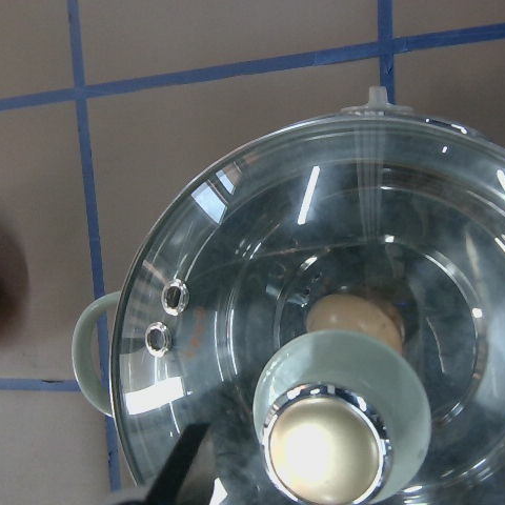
* **fingertips → the cream knob:** 0.5 inches
